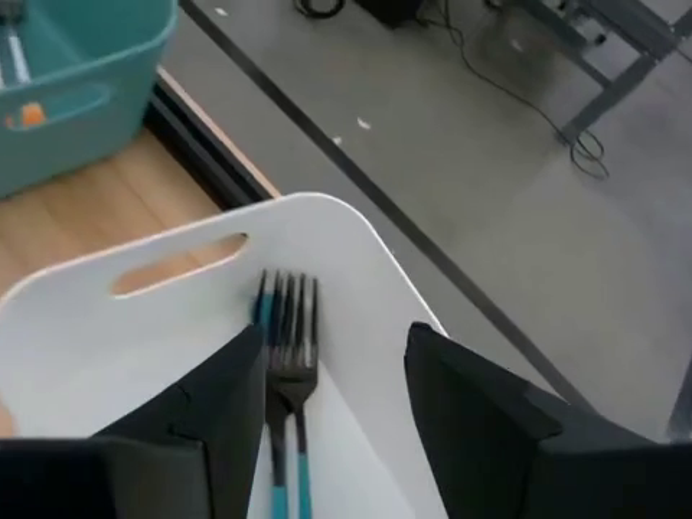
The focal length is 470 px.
The lateral correction needed for the white bin at (127, 312) is to the left.
To be level with the white bin at (127, 312), the gripper must still advance 7 centimeters.
